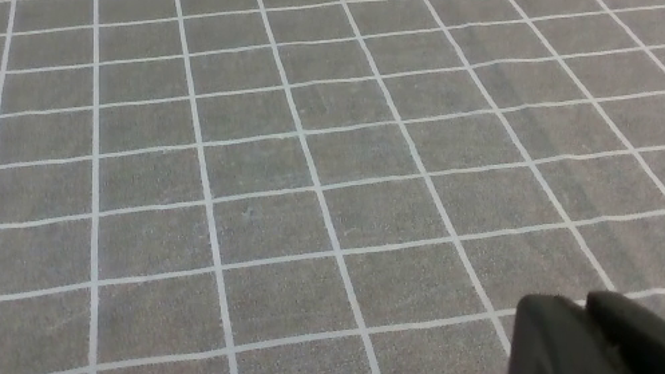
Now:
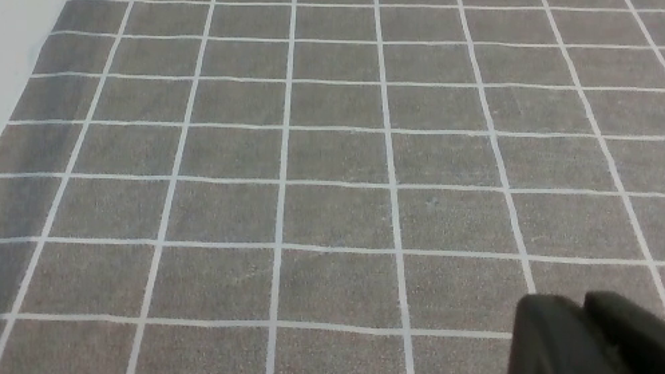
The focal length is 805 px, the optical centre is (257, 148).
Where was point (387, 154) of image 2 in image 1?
[200, 170]
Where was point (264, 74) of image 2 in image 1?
[69, 103]
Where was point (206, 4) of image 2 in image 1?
[2, 36]
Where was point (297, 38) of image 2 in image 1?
[102, 61]
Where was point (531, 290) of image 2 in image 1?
[349, 285]
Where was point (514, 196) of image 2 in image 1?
[325, 193]
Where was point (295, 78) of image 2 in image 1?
[101, 103]
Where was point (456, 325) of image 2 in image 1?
[279, 333]
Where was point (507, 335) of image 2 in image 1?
[328, 335]
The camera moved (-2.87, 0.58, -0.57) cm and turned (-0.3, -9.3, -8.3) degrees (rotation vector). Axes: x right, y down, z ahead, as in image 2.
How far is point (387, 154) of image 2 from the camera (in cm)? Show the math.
In image 1: (200, 170)
Lens distortion: small
Corrected for the turn = (200, 170) rotated by (0.3, 9.3, 8.3) degrees = (328, 167)
Parallax in x = 328 - 387 = -59 px
Pixels from centre = 328 - 257 = 71 px
Depth = (focal length * move right - pixels from centre * move ahead) / parallax = (805 * (-2.87) - 71 * (-0.57)) / (-59) = (-2310.35 - (-40.47)) / (-59) = -2269.88 / (-59) = 38.5 cm
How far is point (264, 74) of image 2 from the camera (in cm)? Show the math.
In image 1: (69, 103)
Lens distortion: small
Corrected for the turn = (69, 103) rotated by (0.3, 9.3, 8.3) degrees = (211, 83)
Parallax in x = 211 - 264 = -53 px
Pixels from centre = 211 - 257 = -46 px
Depth = (focal length * move right - pixels from centre * move ahead) / parallax = (805 * (-2.87) - (-46) * (-0.57)) / (-53) = (-2310.35 - 26.22) / (-53) = -2336.57 / (-53) = 44.1 cm
